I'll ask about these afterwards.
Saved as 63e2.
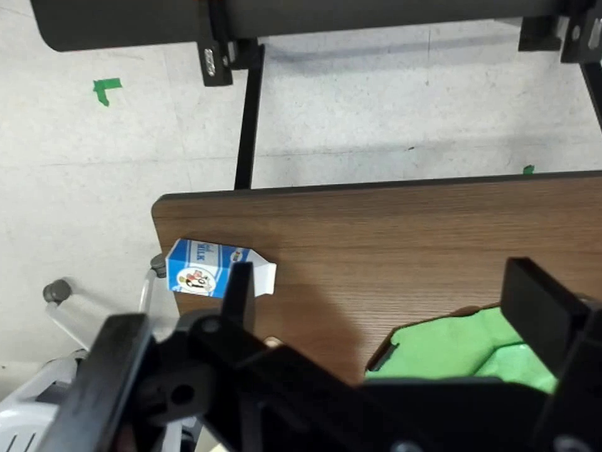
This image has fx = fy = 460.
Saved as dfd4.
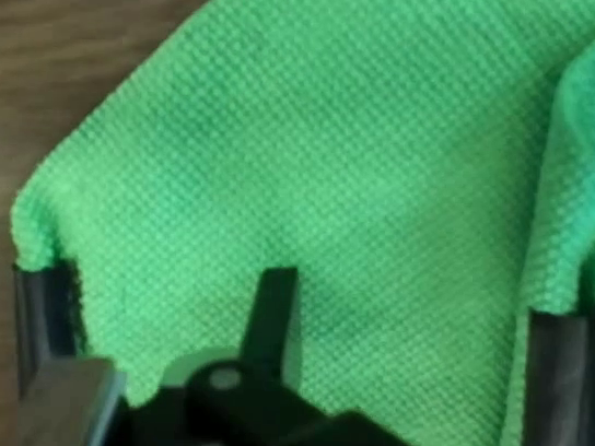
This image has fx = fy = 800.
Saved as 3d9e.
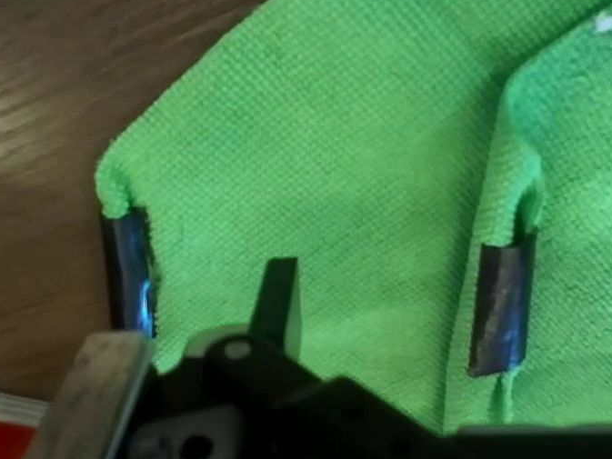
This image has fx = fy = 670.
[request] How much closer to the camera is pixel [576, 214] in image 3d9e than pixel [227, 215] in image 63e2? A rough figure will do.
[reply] 30 centimetres
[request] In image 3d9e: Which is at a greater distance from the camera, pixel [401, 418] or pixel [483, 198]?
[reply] pixel [483, 198]
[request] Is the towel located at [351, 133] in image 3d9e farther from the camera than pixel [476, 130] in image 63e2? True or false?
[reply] false
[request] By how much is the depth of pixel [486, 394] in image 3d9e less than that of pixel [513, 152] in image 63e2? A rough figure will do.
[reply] 89 centimetres
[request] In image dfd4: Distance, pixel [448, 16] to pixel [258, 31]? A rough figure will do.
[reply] 4 centimetres
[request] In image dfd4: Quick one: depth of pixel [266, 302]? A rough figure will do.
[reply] 14 centimetres
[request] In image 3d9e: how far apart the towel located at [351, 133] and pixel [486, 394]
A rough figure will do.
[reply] 10 centimetres
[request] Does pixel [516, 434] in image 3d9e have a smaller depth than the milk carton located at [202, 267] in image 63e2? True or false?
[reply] true
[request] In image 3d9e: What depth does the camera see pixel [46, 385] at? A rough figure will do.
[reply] 24 centimetres
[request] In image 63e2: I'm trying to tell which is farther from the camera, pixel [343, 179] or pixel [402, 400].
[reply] pixel [343, 179]
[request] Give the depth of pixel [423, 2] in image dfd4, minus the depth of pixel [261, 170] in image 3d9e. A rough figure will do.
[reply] -4 centimetres
